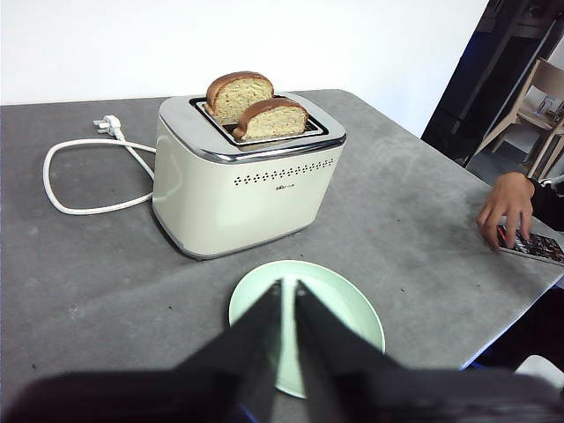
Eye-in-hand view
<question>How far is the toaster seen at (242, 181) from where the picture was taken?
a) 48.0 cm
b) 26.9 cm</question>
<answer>a</answer>
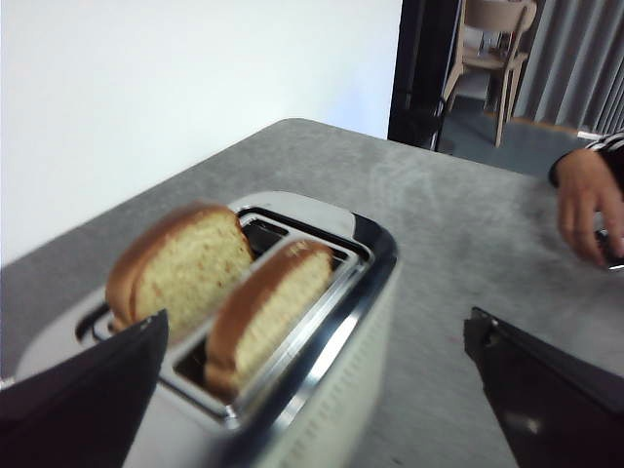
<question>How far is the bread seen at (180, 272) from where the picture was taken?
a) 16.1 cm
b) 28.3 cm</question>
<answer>b</answer>
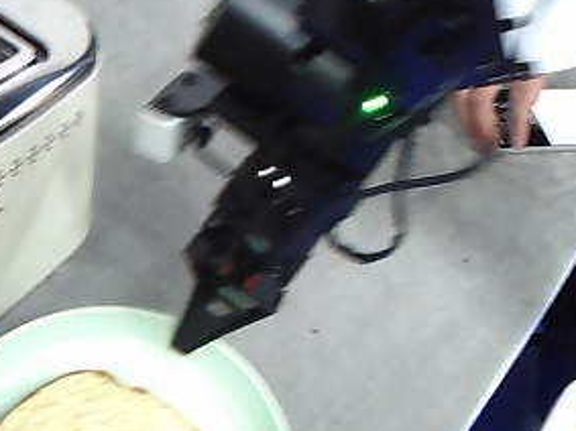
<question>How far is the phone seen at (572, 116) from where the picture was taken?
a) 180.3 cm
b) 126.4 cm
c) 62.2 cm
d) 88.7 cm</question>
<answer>d</answer>
